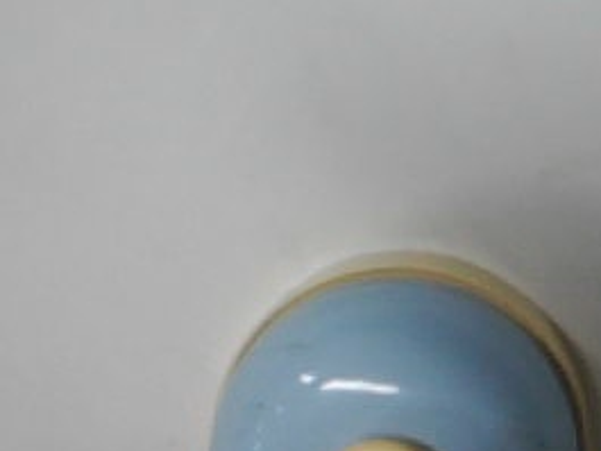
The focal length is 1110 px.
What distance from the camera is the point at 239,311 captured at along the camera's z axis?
0.658ft

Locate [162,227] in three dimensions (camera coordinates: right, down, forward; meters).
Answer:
(-0.024, 0.001, 0.202)

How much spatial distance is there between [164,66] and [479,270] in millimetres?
65

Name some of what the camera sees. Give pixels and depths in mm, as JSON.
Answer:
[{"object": "bell", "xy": [357, 411], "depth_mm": 158}]

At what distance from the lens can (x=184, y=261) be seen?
20.2 centimetres

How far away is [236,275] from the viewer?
20.0cm

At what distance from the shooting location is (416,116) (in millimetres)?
193

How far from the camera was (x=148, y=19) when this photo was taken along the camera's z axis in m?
0.199

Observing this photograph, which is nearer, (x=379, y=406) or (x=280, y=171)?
(x=379, y=406)

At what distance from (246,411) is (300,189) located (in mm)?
47

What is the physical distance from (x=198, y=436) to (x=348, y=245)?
0.146ft

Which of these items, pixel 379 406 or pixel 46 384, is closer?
pixel 379 406

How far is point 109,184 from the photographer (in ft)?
0.665

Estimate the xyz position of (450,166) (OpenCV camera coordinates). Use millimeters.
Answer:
(26, -10, 193)

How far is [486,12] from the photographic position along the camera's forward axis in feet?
0.623

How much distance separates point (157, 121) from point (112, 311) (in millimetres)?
35

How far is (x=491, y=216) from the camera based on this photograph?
7.59 inches
